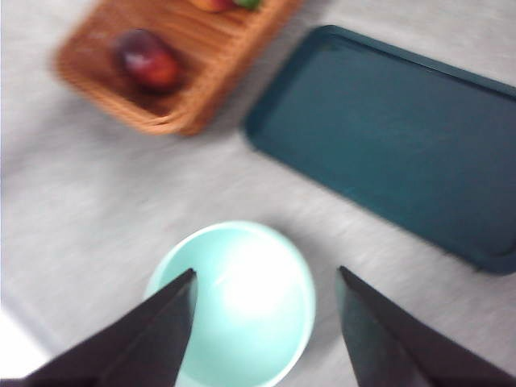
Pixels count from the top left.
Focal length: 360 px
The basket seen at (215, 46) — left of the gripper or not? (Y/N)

Y.

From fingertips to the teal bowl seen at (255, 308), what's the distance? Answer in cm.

About 19.1 centimetres.

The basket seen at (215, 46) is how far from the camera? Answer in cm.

About 40.7 centimetres.

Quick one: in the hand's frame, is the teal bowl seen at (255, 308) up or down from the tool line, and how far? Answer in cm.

Down by 12.7 centimetres.

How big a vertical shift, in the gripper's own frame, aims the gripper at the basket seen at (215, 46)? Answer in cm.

Up by 7.7 centimetres.

